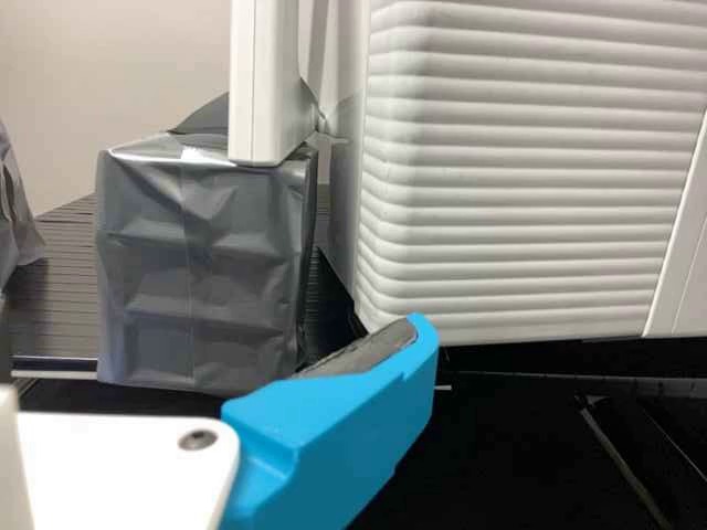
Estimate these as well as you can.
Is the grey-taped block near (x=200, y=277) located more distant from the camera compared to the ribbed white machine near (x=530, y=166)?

Yes.

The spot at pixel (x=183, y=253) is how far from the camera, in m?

0.207m.

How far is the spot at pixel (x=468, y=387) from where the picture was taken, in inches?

10.7in.

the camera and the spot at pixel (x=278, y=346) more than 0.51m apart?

No.

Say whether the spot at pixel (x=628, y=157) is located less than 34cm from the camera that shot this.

Yes.

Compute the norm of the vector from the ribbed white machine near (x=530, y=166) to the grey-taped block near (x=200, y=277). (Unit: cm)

14.3cm.

